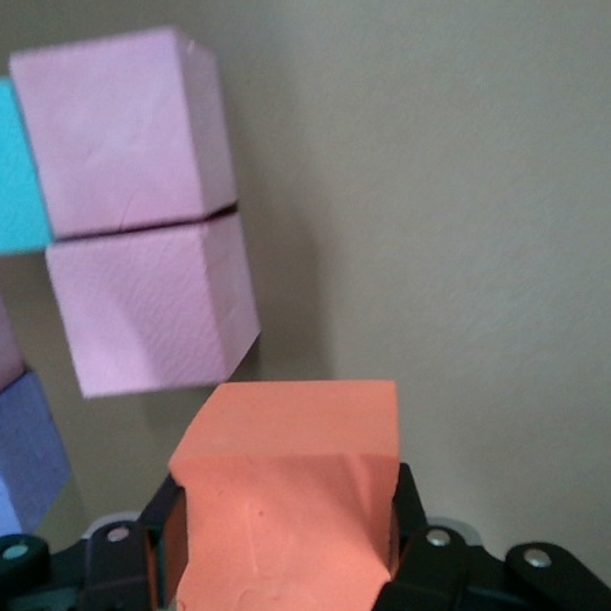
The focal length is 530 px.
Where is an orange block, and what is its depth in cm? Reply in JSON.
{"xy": [287, 463], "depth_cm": 13.4}
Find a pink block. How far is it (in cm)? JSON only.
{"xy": [122, 110], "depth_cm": 18.3}
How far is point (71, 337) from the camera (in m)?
0.201
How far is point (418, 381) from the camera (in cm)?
26.5
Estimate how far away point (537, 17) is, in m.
0.221
